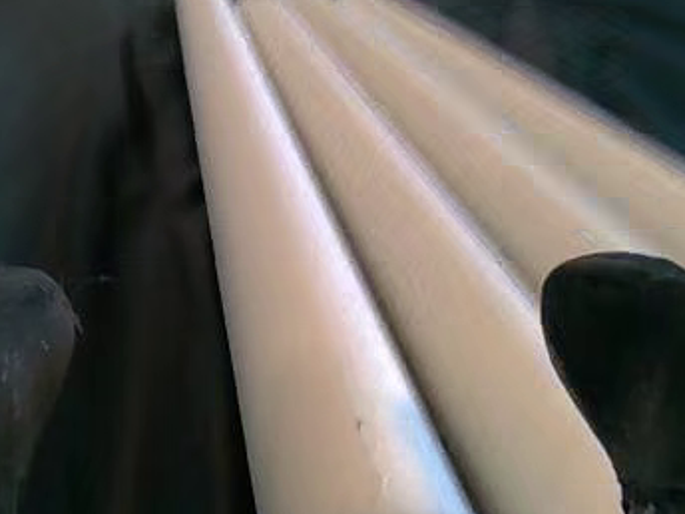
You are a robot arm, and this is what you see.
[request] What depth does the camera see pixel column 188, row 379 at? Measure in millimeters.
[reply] 216 mm.
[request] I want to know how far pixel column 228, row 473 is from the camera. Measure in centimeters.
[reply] 18.9 cm.
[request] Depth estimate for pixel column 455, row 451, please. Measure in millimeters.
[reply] 173 mm.
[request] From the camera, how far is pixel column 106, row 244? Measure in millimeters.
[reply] 261 mm.
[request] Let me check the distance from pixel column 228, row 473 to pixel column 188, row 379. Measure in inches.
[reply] 1.4 in.
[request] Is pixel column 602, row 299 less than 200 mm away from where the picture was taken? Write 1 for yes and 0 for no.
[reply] 1
